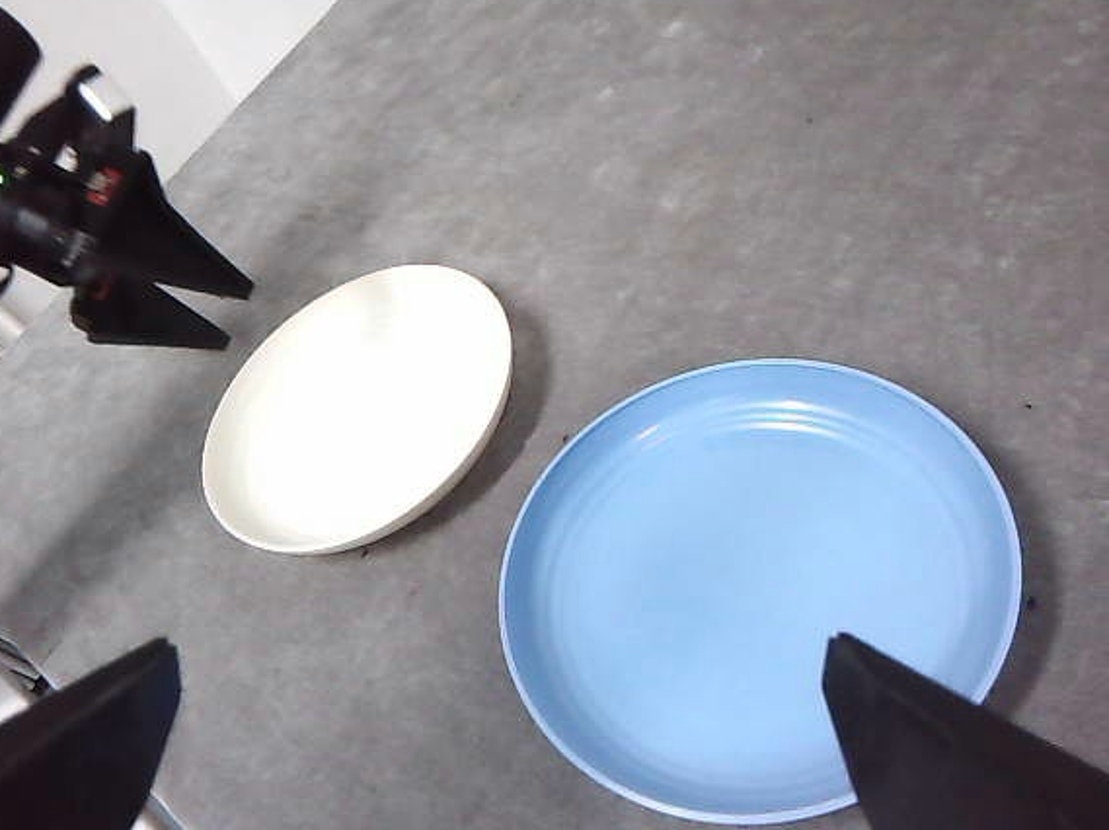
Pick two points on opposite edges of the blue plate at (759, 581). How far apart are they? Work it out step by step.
Physical size ≈ 19.6 cm
Opposite edges: (556, 745), (956, 425)
Size in pixels = √((956 − 556)² + (745 − 425)²) = 512 px
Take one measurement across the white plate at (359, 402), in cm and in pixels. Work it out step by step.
Physical size ≈ 19.7 cm
Opposite edges: (236, 537), (487, 286)
Size in pixels = √((487 − 236)² + (537 − 286)²) = 355 px
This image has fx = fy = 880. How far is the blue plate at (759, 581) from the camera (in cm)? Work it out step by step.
Distance from the camera = focal length × physical size / size in pixels = 880 × 19.6 / 512 = 33.7 cm
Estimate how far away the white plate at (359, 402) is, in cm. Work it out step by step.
Distance from the camera = focal length × physical size / size in pixels = 880 × 19.7 / 355 = 48.8 cm
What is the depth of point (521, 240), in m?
0.556
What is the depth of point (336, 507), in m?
0.482
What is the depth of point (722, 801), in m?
0.311
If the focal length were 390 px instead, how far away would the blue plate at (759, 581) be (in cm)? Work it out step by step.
Distance from the camera = focal length × physical size / size in pixels = 390 × 19.6 / 512 = 14.9 cm
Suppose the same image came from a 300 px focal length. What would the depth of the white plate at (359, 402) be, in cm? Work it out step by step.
Distance from the camera = focal length × physical size / size in pixels = 300 × 19.7 / 355 = 16.6 cm
